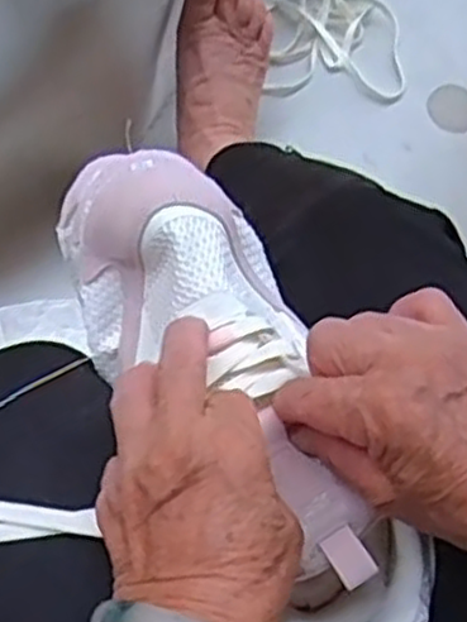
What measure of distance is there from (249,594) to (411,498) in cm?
7.3

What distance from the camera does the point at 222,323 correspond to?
1.268 ft

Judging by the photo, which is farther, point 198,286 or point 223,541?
point 198,286

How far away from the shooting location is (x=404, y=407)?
0.316m

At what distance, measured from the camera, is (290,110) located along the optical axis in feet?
2.822

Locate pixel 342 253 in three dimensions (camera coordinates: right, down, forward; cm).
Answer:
(5.3, -2.8, 43.9)

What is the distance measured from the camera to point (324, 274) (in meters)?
0.433

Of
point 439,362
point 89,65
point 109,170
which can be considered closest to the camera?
point 439,362

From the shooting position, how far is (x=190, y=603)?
287 millimetres

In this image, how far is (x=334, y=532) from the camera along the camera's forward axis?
36.7 cm

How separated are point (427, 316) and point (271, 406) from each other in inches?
2.93

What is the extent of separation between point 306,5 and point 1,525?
0.673 meters

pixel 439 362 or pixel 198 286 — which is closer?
pixel 439 362

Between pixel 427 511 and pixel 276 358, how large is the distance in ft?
0.312

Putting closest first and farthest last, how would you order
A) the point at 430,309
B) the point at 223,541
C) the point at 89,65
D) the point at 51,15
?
the point at 223,541
the point at 430,309
the point at 51,15
the point at 89,65

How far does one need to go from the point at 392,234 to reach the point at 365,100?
0.469 meters

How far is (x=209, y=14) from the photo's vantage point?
2.469ft

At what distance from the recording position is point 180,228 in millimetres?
392

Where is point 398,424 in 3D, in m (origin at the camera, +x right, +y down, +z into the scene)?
(0.059, 0.040, 0.314)

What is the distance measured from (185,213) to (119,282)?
5.0cm

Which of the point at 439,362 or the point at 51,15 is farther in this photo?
the point at 51,15

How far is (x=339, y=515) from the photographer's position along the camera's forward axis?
0.369m

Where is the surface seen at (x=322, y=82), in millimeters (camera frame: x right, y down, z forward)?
(85, -216, 877)
